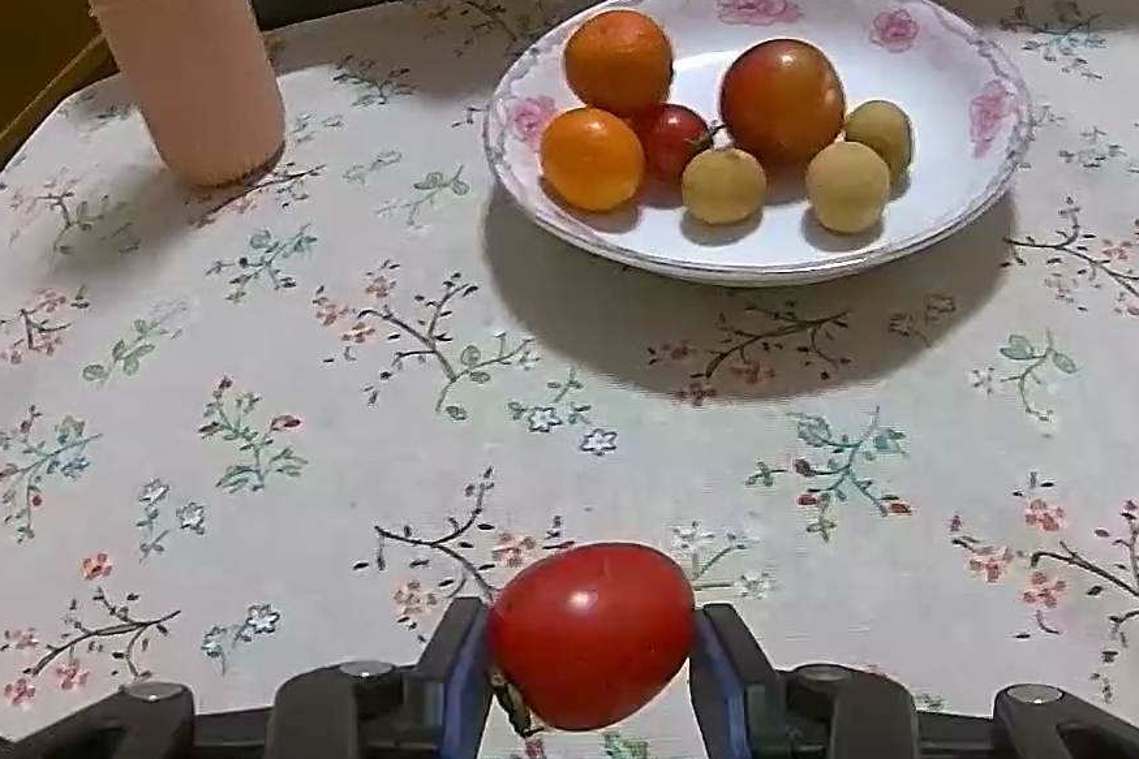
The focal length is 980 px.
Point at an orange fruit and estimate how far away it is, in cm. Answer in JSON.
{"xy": [617, 57], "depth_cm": 30.1}
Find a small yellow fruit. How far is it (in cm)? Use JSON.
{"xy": [877, 121], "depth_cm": 29.9}
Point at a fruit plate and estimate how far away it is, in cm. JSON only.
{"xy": [892, 46], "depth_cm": 34.5}
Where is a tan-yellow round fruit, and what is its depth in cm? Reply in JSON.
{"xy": [849, 180], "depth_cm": 28.7}
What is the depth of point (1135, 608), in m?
0.21
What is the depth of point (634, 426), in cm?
27.4
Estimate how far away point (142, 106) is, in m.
0.36
